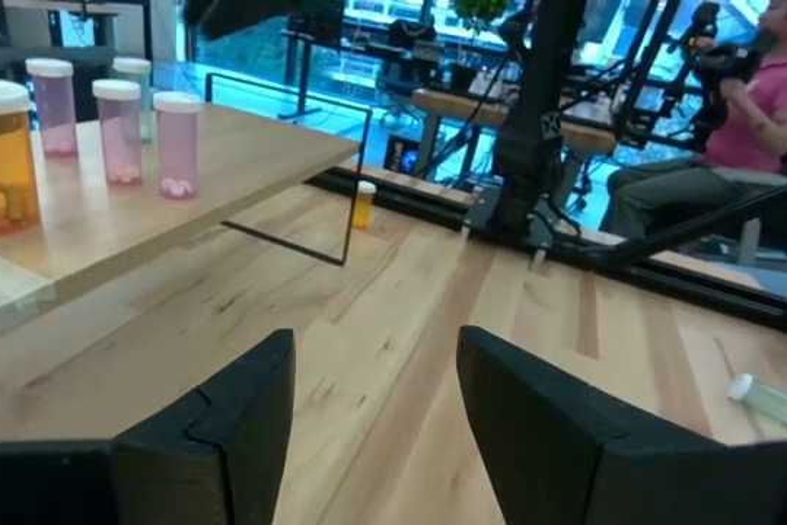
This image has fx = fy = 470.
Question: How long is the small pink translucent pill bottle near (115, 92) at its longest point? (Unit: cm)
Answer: 6.4

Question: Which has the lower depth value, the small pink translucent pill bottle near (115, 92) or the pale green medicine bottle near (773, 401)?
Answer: small pink translucent pill bottle

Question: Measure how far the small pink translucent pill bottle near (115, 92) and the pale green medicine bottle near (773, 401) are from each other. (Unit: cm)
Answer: 60.4

